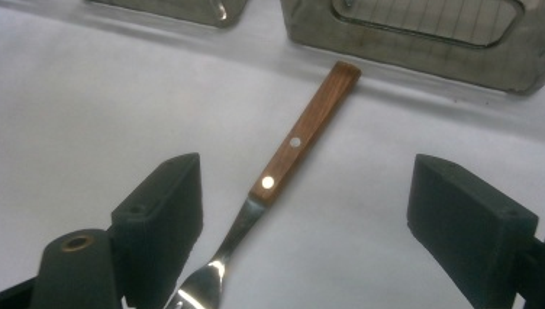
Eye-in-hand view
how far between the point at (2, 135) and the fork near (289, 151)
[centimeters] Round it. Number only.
21
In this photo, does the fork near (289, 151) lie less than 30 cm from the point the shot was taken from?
yes
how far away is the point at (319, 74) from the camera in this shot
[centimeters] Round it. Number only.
20
